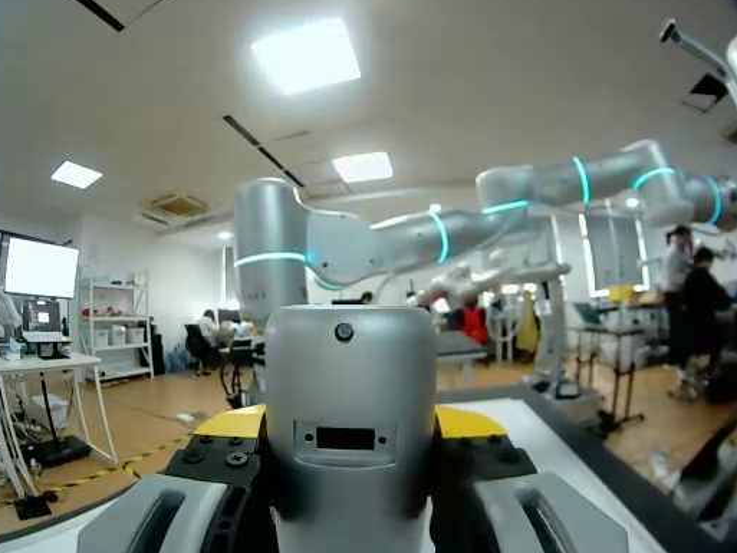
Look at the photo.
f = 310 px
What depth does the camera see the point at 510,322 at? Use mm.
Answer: 4549 mm
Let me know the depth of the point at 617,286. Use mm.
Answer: 3612 mm
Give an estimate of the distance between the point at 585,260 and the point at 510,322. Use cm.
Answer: 183.7 cm
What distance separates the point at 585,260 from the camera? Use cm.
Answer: 438.6 cm
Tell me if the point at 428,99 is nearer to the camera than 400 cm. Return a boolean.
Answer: True
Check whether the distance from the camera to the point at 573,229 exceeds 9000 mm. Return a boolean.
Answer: False
